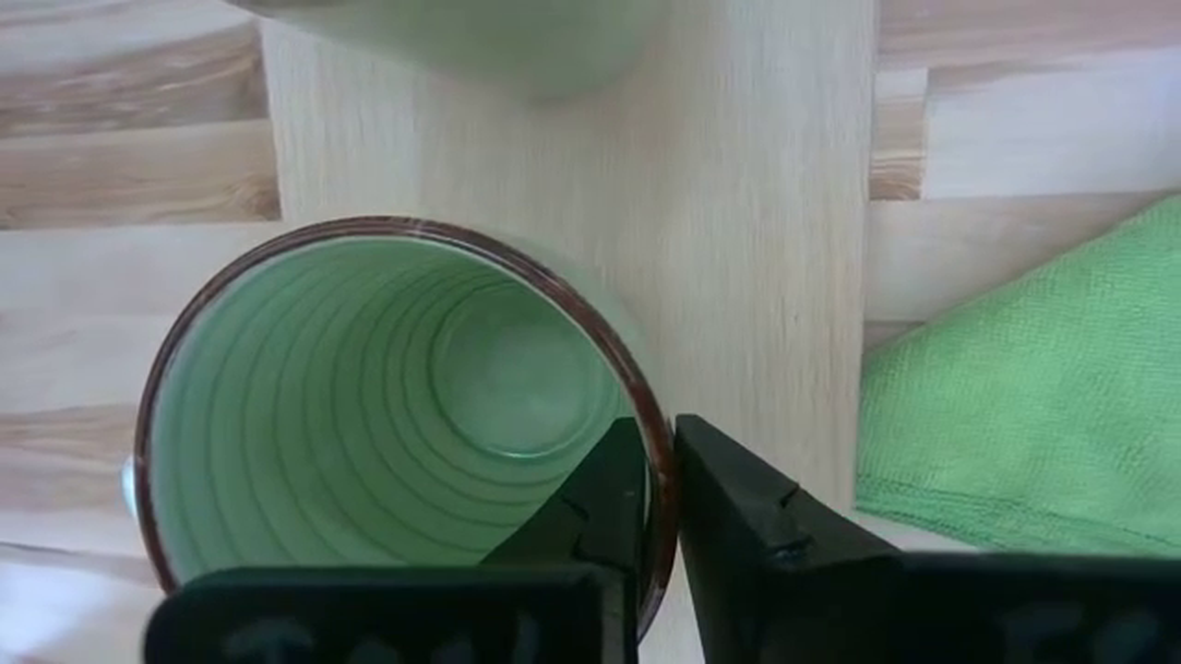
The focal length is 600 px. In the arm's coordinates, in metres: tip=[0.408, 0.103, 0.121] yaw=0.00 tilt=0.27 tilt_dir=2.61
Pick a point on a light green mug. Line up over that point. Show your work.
Light green mug: at (395, 377)
Going straight down, the gripper lands at: (689, 331)
Offset right in the image ≈ -0.074 m
Offset up in the image ≈ -0.006 m
Image right, in the arm's axes = (cos(yaw), sin(yaw)) = (cos(0.00), sin(0.00)) = (1.000, 0.000)
Image up, in the arm's axes = (-sin(yaw), cos(yaw)) = (0.000, 1.000)
Move = offset right * image right + offset up * image up = -0.074 * (1.000, 0.000) + (-0.006) * (0.000, 1.000) = (-0.074, -0.006) m
Goal = tip + move = (0.408, 0.103) + (-0.074, -0.006) = (0.334, 0.097) m
Distance to move = sqrt((-0.074)^2 + (-0.006)^2) = 0.074 m
Already lined up (within 0.02 m)? 0.074 >= 0.02, so no
